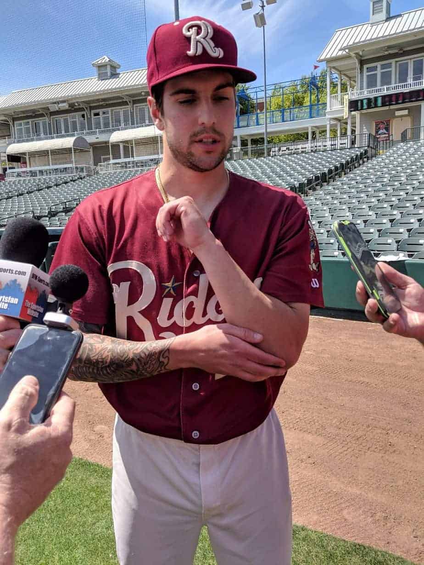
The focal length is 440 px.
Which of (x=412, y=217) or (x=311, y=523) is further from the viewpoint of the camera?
(x=412, y=217)

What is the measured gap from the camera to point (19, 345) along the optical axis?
3.18 ft

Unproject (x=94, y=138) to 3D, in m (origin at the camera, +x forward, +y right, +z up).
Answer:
(36.53, -9.85, 12.08)

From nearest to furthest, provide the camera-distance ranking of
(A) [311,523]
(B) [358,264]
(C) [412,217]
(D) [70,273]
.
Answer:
(D) [70,273], (B) [358,264], (A) [311,523], (C) [412,217]

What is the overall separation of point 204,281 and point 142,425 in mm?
551

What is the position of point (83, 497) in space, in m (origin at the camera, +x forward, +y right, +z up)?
(2.95, -0.87, -1.45)

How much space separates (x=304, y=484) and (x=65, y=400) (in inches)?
99.2

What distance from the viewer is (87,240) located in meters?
1.52

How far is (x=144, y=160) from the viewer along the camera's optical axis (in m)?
31.1

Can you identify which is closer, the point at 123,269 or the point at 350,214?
the point at 123,269

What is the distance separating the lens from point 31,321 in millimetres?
1067

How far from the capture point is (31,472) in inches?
34.9

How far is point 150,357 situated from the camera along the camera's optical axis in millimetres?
1420

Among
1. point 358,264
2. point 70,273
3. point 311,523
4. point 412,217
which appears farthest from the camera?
point 412,217

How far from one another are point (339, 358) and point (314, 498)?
8.06 feet

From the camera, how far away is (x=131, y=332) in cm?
157

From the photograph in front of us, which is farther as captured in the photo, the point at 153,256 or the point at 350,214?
the point at 350,214

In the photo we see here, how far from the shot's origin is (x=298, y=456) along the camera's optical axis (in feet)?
10.9

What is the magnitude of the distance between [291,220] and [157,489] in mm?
1061

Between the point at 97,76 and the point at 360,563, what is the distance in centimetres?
4406

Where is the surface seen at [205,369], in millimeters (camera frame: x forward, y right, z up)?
(1425, -20, -284)

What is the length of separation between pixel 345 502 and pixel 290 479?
15.7 inches

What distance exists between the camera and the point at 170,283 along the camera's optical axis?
1520 mm
